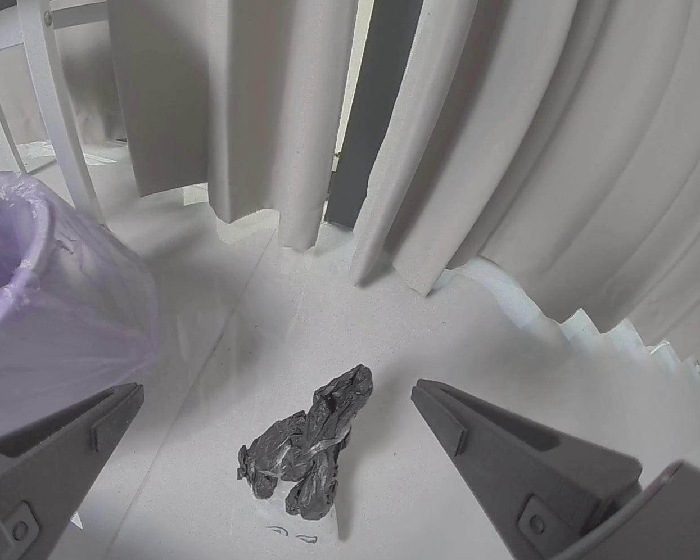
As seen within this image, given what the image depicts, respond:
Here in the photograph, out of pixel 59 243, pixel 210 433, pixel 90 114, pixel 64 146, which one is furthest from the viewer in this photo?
pixel 90 114

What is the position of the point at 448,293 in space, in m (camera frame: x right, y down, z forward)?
(0.183, 0.026, 0.544)

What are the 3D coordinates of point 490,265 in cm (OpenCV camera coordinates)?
(29.5, -2.4, 60.4)

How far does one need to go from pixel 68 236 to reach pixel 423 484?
0.440 meters

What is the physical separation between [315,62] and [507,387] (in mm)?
511

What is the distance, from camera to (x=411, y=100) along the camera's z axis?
0.266 meters

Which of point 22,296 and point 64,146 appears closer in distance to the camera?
point 22,296

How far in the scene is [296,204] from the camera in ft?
1.294

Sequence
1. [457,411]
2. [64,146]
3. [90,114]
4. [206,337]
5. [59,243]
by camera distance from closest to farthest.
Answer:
[457,411] < [59,243] < [64,146] < [206,337] < [90,114]

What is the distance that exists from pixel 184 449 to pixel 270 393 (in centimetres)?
12.2

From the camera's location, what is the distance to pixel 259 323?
0.405m

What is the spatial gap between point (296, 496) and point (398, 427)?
212mm

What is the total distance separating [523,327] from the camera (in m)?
0.530

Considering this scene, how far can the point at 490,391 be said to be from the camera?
1.397ft

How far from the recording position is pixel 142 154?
0.392 m

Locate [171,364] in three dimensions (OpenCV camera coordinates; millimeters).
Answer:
(-223, 116, 325)

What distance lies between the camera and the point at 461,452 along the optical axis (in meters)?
0.082

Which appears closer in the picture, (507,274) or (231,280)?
(231,280)

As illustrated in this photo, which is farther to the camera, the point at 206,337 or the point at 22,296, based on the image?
the point at 206,337

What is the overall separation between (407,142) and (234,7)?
25.0 centimetres

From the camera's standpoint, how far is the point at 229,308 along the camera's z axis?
15.89 inches

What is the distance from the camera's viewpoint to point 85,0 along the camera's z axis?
0.734 ft

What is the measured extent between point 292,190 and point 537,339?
19.90 inches
